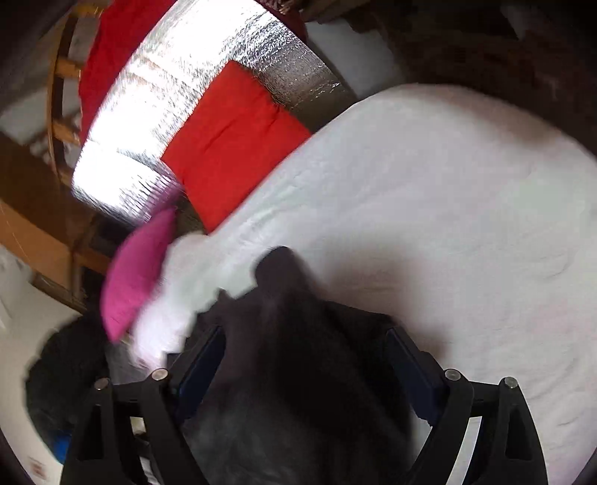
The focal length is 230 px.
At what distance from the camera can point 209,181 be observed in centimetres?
57.5

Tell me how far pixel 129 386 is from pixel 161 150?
2.741ft

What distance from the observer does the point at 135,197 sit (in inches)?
28.26

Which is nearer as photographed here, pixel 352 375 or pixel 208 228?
pixel 352 375

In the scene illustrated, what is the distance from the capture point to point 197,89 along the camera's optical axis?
0.51m

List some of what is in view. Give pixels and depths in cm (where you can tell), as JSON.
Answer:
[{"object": "jacket", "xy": [294, 335]}, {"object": "bedspread", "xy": [447, 208], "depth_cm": 18.7}]

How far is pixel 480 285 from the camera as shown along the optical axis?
0.469 feet

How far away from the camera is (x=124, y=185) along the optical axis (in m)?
0.66

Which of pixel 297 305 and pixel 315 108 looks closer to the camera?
pixel 297 305

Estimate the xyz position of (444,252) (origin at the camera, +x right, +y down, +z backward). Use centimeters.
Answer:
(12.7, -0.9, -17.7)

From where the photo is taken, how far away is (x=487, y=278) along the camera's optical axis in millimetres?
140

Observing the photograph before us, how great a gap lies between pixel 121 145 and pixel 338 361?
91.5cm

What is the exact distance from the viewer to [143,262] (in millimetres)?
498

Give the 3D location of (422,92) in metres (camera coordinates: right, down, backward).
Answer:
(0.207, -0.292, -0.273)

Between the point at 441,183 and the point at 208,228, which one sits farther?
the point at 208,228

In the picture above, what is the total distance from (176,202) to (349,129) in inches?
28.46

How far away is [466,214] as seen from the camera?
0.560ft

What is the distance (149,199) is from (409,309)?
37.39 inches
